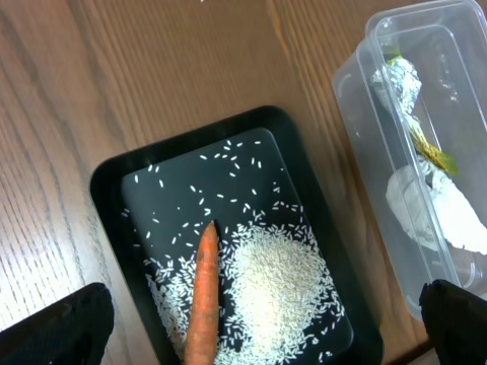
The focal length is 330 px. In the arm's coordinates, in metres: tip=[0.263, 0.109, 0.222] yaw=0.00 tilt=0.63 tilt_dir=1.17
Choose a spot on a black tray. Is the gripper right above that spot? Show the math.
Black tray: pixel (261, 128)
Going straight down, the gripper lands at: (198, 246)
Offset right in the image ≈ 0.060 m
Offset up in the image ≈ 0.117 m
Image right, in the arm's axes = (cos(yaw), sin(yaw)) = (cos(0.00), sin(0.00)) = (1.000, 0.000)
Image up, in the arm's axes = (-sin(yaw), cos(yaw)) = (0.000, 1.000)
Move = offset right * image right + offset up * image up = 0.060 * (1.000, 0.000) + 0.117 * (0.000, 1.000) = (0.060, 0.117) m
New position = tip + move = (0.263, 0.109) + (0.060, 0.117) = (0.323, 0.226) m
Distance to move = sqrt(0.060^2 + 0.117^2) = 0.131 m
Lined up (within 0.02 m)? 0.131 >= 0.02, so no
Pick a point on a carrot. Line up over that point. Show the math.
Carrot: pixel (200, 350)
Going straight down, the gripper lands at: (198, 246)
Offset right in the image ≈ 0.003 m
Offset up in the image ≈ -0.088 m
Image right, in the arm's axes = (cos(yaw), sin(yaw)) = (cos(0.00), sin(0.00)) = (1.000, 0.000)
Image up, in the arm's axes = (-sin(yaw), cos(yaw)) = (0.000, 1.000)
Move = offset right * image right + offset up * image up = 0.003 * (1.000, 0.000) + (-0.088) * (0.000, 1.000) = (0.003, -0.088) m
New position = tip + move = (0.263, 0.109) + (0.003, -0.088) = (0.266, 0.021) m
Distance to move = sqrt(0.003^2 + (-0.088)^2) = 0.088 m
Lined up before the move (within 0.02 m)? 0.088 >= 0.02, so no
